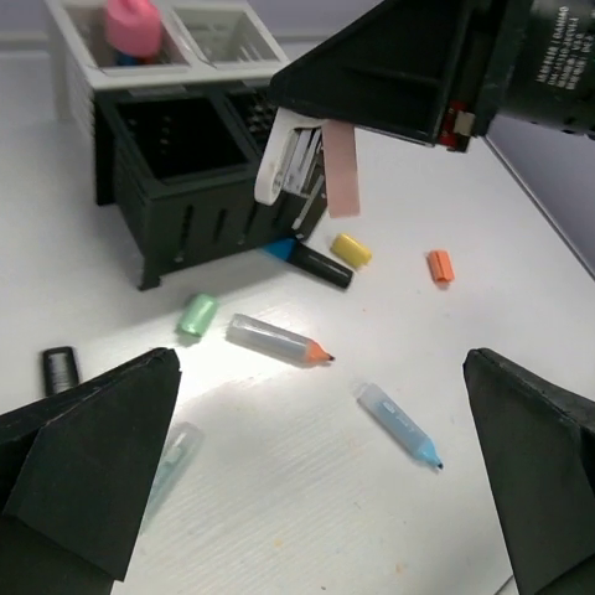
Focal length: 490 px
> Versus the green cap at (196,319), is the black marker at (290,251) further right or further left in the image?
right
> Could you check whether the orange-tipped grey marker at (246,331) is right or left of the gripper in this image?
left
